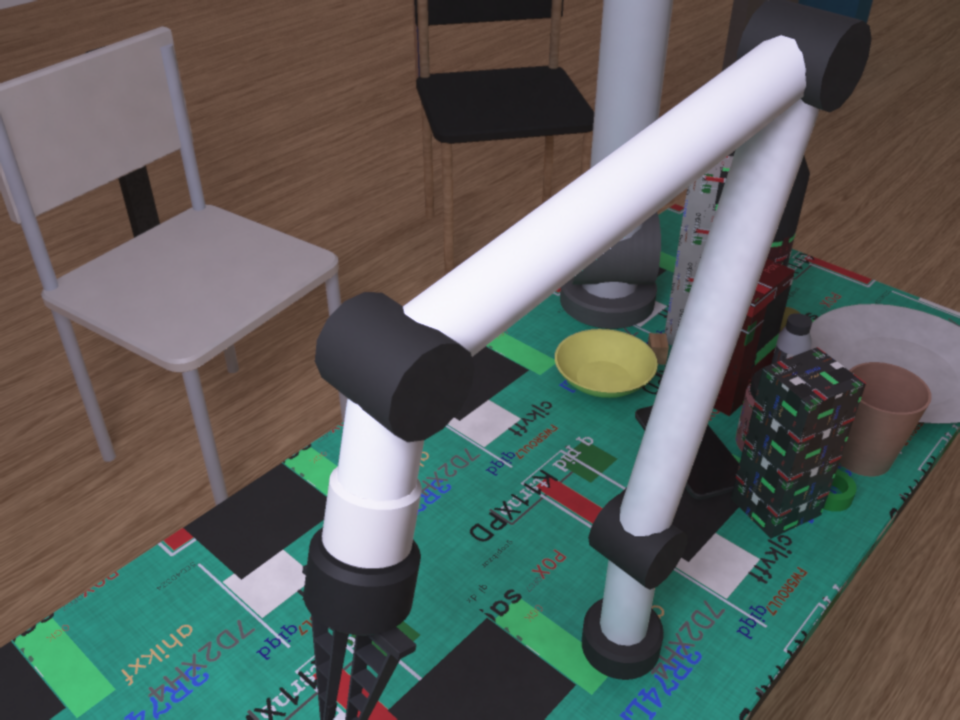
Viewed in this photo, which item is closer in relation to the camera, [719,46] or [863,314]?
[863,314]

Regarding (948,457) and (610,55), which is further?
(948,457)

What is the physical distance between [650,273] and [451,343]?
0.84 meters

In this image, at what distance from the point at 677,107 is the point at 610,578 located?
429 mm

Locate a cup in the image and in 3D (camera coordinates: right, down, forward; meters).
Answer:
(882, 427), at (0.441, 0.074, 1.011)

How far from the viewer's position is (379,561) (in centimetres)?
50.5

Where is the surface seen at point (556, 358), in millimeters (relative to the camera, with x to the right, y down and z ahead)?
(98, -2, 1187)

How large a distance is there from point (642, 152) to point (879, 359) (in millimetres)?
841

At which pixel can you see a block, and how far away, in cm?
(659, 346), 121.7 cm

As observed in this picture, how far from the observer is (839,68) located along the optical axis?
57.8 centimetres

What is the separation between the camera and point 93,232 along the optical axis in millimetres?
2853

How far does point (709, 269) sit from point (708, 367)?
0.248ft

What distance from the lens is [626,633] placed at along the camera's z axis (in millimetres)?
839

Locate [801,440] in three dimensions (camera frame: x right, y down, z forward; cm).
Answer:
(31.6, 7.9, 90.6)

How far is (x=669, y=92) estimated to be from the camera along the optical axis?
3731 millimetres

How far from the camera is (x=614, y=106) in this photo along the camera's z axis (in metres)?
1.13

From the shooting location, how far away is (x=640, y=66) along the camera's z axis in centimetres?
109.2

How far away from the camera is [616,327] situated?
128.9cm

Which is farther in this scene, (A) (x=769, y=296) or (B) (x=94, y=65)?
(B) (x=94, y=65)
